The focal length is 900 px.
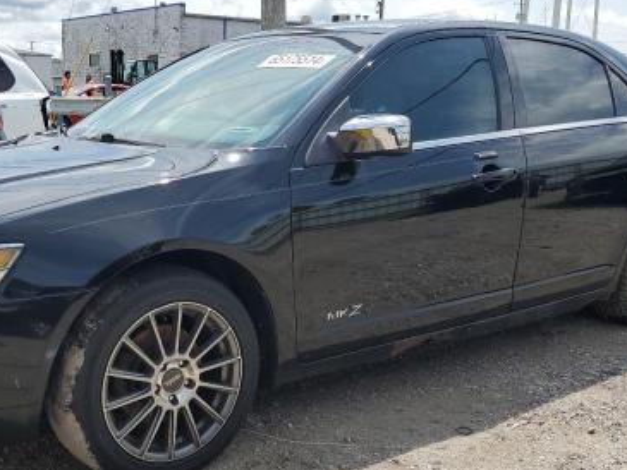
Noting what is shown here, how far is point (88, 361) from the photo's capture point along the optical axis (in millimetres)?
2891

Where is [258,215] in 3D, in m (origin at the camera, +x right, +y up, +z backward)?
(-0.20, 0.07, -3.33)

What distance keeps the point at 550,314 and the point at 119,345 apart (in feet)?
8.19

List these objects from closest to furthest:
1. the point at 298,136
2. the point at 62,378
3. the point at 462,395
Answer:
the point at 62,378
the point at 298,136
the point at 462,395

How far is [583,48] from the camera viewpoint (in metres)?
4.94

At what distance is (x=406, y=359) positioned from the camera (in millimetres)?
4628

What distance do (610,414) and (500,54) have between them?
68.3 inches

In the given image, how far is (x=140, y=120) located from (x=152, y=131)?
7.8 inches

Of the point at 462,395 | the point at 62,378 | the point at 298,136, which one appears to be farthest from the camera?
the point at 462,395

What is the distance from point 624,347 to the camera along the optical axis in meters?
4.97

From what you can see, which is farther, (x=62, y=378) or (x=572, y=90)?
(x=572, y=90)

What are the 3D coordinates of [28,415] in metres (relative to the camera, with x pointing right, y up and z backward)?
(-0.92, -0.59, -2.84)

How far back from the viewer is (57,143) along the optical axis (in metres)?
3.88

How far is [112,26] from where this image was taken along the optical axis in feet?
162

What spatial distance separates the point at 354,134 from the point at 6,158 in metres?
1.37

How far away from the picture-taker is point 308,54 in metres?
3.99

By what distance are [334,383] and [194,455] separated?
3.89 feet

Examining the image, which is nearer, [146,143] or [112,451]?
[112,451]

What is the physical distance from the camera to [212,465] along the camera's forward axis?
3.34 metres

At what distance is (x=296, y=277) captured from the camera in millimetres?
3451

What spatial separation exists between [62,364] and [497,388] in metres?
2.21

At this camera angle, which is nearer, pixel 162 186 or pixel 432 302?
pixel 162 186

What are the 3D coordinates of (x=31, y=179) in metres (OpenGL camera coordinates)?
(-0.99, 0.20, -3.12)
